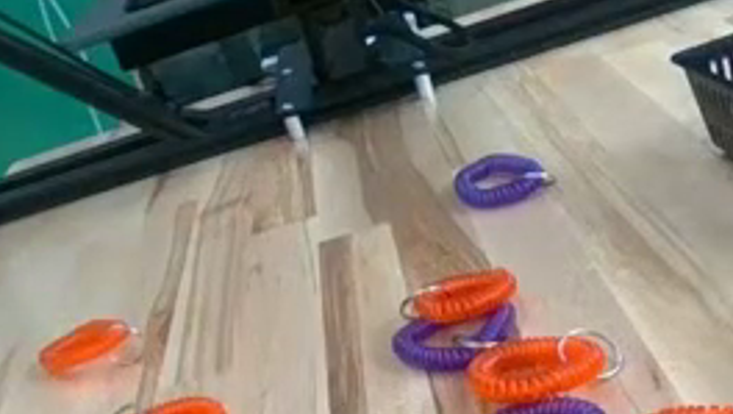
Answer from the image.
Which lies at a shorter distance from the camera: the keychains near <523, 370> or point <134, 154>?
the keychains near <523, 370>

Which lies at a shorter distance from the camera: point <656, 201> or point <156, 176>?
point <656, 201>

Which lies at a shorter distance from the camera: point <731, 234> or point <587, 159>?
point <731, 234>

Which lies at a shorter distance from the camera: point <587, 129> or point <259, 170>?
point <587, 129>

